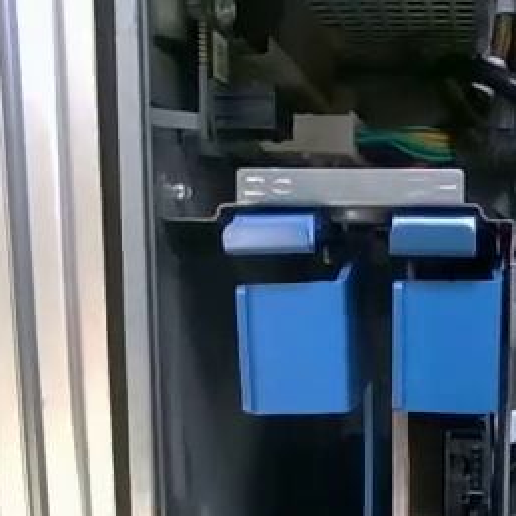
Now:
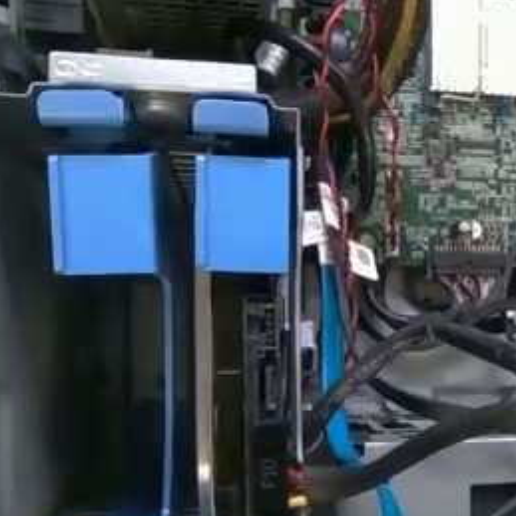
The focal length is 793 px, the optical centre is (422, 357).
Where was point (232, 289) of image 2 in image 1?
[433, 424]
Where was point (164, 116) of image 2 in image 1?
[361, 224]
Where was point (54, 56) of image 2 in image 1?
[242, 174]
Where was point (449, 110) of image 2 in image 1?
out of view
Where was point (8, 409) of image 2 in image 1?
out of view
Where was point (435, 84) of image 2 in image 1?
out of view
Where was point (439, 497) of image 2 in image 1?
out of view
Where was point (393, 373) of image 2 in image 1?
out of view
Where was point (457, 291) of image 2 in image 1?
out of view
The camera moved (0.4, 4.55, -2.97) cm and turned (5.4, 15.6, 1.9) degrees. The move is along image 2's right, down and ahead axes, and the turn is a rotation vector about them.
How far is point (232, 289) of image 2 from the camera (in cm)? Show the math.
Match in image 1: (433, 424)
Lens distortion: small
Without the rotation = (433, 424) rotated by (-5.4, -15.6, -1.9) degrees = (215, 507)
Parallax in y = 507 − 289 = 218 px
Pixels from centre = 507 − 357 = 150 px
Depth = (focal length × move down − pixels from centre × move ahead) ÷ parallax = (793 × 4.55 − 150 × (-2.97)) ÷ 218 = (3608.15 − (-445.5)) ÷ 218 = 4053.65 ÷ 218 = 18.6 cm
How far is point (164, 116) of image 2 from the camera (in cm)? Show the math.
Match in image 1: (361, 224)
Lens distortion: small
Without the rotation = (361, 224) rotated by (-5.4, -15.6, -1.9) degrees = (132, 300)
Parallax in y = 300 − 116 = 184 px
Pixels from centre = 300 − 357 = -57 px
Depth = (focal length × move down − pixels from centre × move ahead) ÷ parallax = (793 × 4.55 − (-57) × (-2.97)) ÷ 184 = (3608.15 − 169.29) ÷ 184 = 3438.86 ÷ 184 = 18.7 cm
